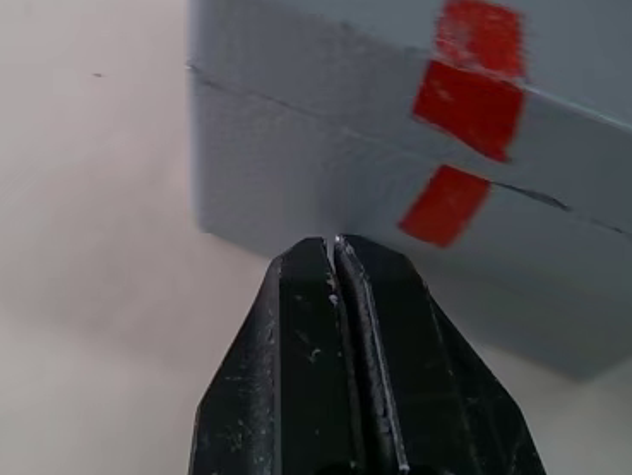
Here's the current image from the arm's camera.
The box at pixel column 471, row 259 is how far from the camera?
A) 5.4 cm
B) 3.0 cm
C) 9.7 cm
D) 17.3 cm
C) 9.7 cm
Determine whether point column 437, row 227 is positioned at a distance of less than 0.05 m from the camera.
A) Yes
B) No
B) No
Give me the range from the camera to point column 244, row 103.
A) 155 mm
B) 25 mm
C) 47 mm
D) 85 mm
D) 85 mm
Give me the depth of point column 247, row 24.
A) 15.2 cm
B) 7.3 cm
B) 7.3 cm
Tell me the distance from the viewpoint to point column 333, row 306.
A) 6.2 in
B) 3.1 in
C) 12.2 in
B) 3.1 in
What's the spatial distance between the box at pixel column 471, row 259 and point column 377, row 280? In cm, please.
2.1 cm
